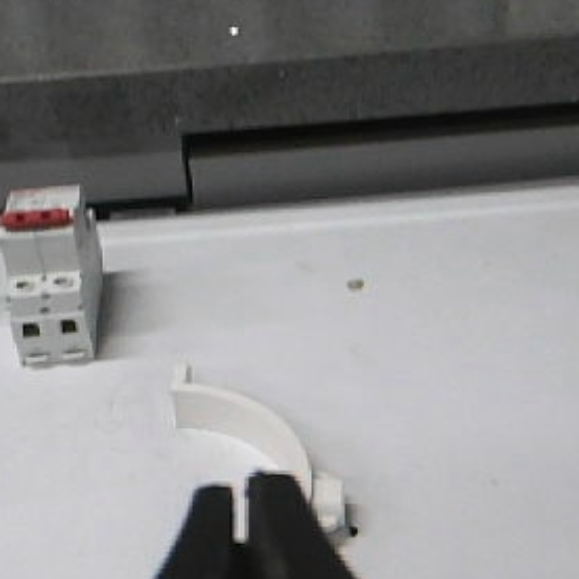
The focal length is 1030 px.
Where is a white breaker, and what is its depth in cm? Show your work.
Location: (47, 224)
Opposite edges: (43, 188), (64, 361)
Size in pixels = sqrt((64 - 43)^2 + (361 - 188)^2) = 174 px
True size: about 8.1 cm
Distance = focal length * true size / size in pixels = 1030 * 8.1 / 174 = 47.9 cm
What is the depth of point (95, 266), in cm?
51.0
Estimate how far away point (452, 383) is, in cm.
45.2
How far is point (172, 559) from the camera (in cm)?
9.4
